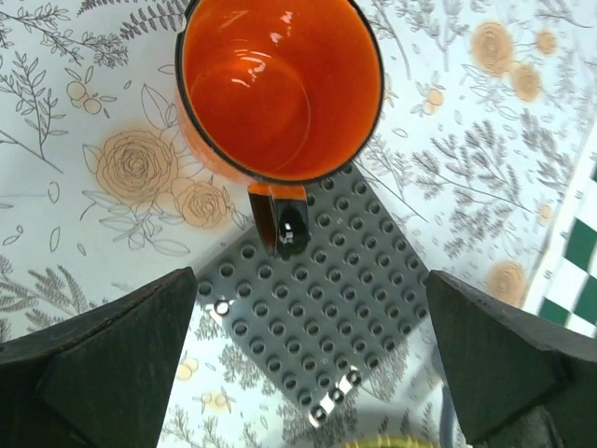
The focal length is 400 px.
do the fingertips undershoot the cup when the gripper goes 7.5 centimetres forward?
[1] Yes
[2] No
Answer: 1
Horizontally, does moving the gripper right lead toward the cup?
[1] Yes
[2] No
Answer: 2
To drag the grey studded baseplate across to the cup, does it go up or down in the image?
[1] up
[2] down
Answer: 1
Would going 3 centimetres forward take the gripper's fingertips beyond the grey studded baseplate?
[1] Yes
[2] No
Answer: 2
